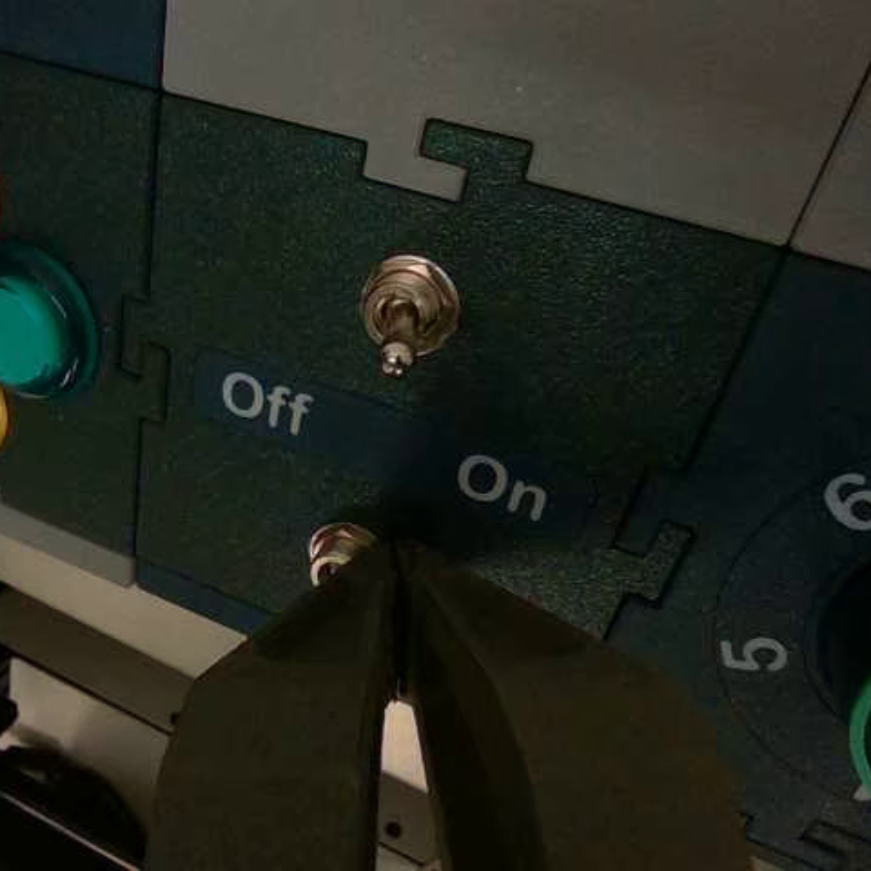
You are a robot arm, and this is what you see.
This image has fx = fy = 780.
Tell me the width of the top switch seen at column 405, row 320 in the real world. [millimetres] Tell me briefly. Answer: Somewhere near 16 mm.
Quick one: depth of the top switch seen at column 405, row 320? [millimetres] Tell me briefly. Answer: I'd say 125 mm.
